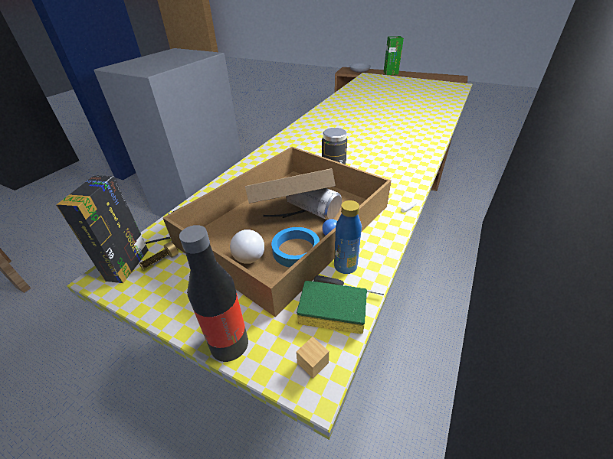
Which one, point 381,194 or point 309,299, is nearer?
point 309,299

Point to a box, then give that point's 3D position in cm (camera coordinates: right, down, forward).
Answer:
(105, 227), at (-34.8, -0.3, 55.6)

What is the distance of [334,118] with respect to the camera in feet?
4.044

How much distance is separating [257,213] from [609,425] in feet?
2.162

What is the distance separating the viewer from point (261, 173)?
0.818 m

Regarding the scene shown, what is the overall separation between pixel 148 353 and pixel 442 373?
3.839 feet

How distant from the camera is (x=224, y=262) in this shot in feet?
1.837

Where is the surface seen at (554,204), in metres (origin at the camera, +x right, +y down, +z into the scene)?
(0.562, -0.056, 0.727)

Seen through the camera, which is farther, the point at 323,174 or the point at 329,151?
the point at 329,151

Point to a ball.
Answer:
(247, 246)

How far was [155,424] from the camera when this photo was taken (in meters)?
1.110

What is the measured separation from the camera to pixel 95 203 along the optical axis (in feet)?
1.739

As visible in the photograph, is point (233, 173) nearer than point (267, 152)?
Yes

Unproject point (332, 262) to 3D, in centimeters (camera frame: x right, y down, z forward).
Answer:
(5.1, 6.5, 64.3)

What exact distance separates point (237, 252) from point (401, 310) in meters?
1.062

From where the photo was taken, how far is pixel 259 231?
0.718 metres

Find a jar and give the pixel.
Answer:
[335,144]

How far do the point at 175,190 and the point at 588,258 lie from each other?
174.5cm

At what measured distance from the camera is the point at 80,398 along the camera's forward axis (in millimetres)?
1181

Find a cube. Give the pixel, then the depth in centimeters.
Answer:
(313, 357), 45.3 centimeters

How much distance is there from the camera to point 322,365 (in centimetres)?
46.5
